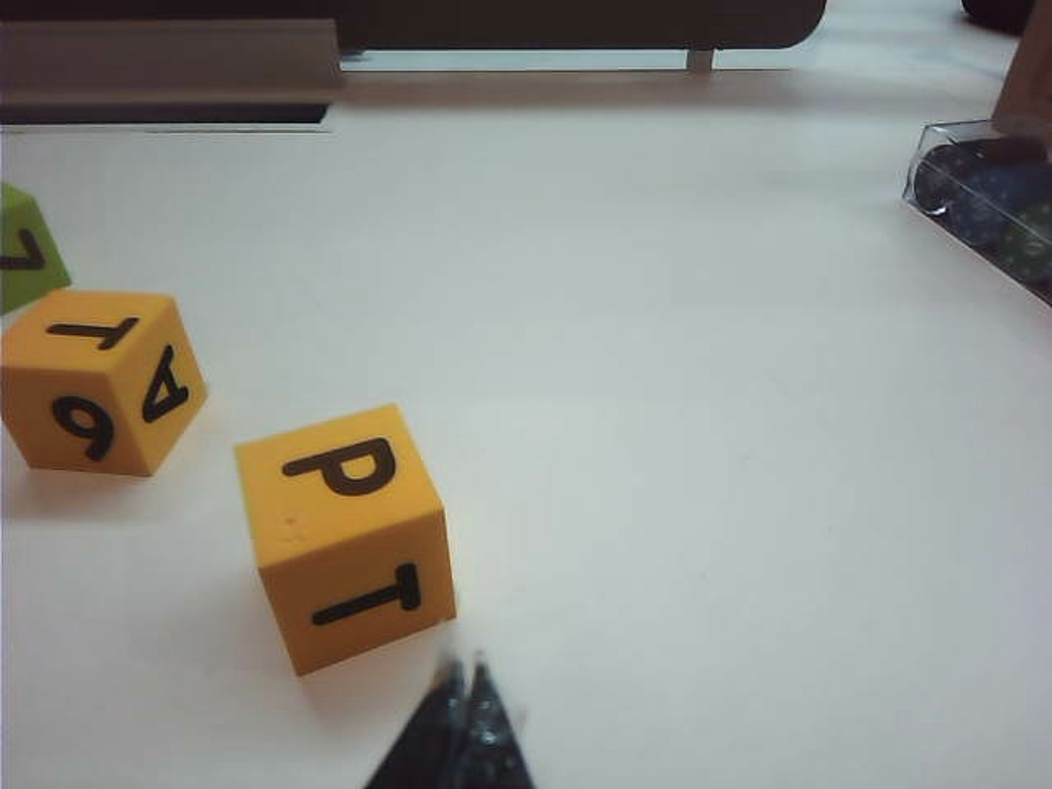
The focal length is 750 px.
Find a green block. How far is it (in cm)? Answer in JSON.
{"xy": [30, 262], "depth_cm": 37.9}
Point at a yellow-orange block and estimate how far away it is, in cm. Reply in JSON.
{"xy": [104, 387], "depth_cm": 26.0}
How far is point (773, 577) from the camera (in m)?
0.250
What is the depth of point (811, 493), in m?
0.280
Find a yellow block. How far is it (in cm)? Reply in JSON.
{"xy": [341, 500], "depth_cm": 21.0}
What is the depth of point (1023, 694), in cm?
21.7
